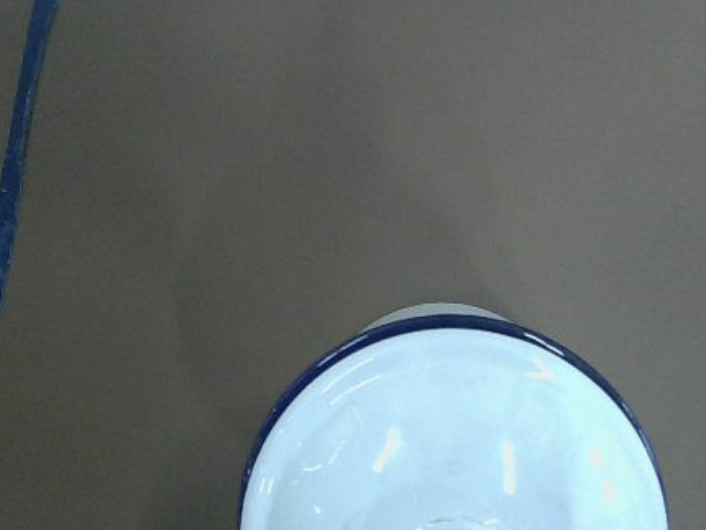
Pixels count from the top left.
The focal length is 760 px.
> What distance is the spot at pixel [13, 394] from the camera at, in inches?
12.1 inches
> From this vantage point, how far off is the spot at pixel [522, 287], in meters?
0.289 meters
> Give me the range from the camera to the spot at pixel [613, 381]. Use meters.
0.288 meters
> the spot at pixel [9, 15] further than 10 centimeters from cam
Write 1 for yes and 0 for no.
1
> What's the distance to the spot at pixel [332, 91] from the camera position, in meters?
0.292 meters
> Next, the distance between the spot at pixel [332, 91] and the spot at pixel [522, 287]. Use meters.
0.105 meters
